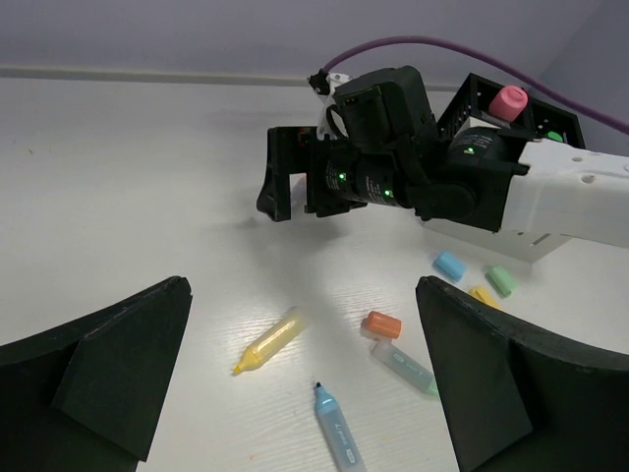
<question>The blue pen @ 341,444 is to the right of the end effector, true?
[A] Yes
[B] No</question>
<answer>A</answer>
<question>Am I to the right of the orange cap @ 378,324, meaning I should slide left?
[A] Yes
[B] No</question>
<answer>B</answer>
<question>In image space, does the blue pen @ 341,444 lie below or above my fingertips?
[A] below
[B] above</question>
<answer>A</answer>
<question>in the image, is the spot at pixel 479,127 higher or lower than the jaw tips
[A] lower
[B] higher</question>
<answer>B</answer>
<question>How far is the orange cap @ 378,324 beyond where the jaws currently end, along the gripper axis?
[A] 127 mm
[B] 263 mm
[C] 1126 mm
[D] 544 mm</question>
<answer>A</answer>
